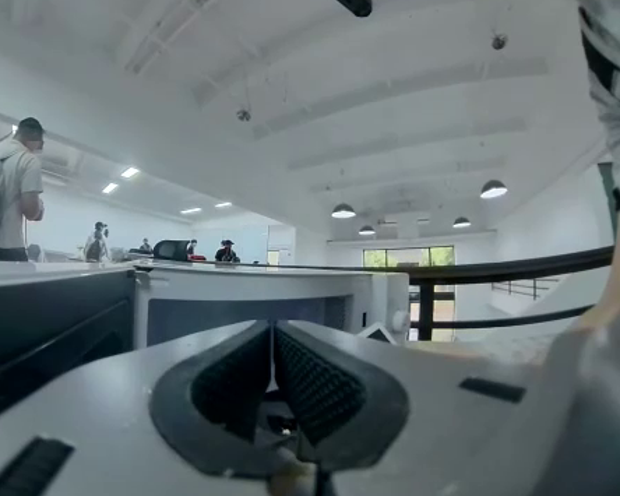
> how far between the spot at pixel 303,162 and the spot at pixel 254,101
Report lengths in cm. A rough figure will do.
Approx. 200 centimetres
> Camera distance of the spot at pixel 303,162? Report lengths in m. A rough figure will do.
Approx. 4.63 metres
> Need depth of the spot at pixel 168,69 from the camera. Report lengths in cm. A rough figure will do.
Approx. 178 centimetres
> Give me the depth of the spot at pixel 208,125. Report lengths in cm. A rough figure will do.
Approx. 287 centimetres
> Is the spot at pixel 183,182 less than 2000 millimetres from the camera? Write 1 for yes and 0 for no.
0
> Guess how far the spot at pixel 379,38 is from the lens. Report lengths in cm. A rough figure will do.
Approx. 183 centimetres
